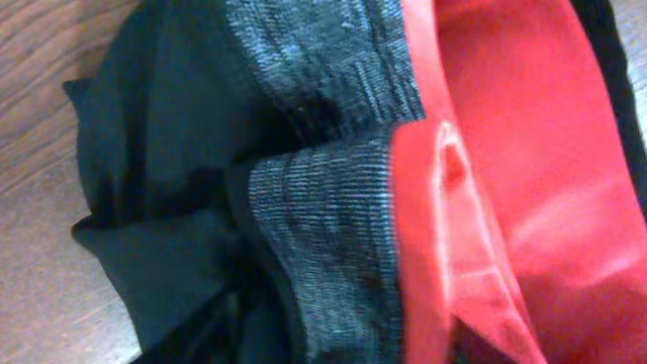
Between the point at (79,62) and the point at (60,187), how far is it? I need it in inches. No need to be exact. 2 in.
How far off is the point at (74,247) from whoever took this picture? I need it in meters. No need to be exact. 0.14 m.
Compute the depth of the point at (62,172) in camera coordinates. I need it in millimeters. 127 mm.
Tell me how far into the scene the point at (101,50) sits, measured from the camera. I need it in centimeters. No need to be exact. 12 cm.
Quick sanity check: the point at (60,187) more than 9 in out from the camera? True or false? False.
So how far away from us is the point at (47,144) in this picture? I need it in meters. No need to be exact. 0.12 m.
